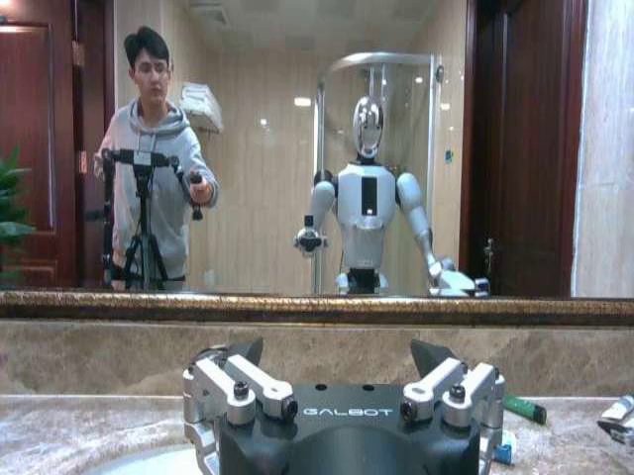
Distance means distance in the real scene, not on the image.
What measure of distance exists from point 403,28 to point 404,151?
23.56 inches

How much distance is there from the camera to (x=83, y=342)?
704mm

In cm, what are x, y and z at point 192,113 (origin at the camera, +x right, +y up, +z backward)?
(-71.4, 53.1, -175.4)

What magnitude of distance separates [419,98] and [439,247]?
72.3 centimetres

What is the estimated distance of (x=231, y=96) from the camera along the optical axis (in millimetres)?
2208

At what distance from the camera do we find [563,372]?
0.727 meters

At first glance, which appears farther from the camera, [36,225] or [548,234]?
[36,225]

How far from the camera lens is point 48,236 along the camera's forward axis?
4.354 feet

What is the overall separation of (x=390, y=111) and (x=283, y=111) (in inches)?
29.01

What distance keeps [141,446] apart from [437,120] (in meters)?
1.746

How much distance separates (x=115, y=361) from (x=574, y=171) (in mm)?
1320

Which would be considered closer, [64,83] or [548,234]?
[548,234]

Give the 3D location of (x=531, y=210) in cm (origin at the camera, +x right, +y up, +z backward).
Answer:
(79.5, 9.5, -124.0)

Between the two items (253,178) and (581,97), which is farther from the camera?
(253,178)

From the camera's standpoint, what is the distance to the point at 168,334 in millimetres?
708

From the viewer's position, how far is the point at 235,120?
7.282ft

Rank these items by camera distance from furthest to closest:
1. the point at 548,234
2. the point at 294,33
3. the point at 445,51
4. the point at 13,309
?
1. the point at 294,33
2. the point at 445,51
3. the point at 548,234
4. the point at 13,309

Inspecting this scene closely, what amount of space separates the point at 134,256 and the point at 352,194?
889mm

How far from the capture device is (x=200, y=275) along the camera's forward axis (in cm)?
210.7

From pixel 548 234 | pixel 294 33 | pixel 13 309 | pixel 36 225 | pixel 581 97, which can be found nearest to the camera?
pixel 13 309

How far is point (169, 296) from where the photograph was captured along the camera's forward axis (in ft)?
2.294

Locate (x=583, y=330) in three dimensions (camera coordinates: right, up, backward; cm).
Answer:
(58.4, -14.6, -72.7)

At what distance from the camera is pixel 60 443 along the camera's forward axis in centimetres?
59.2
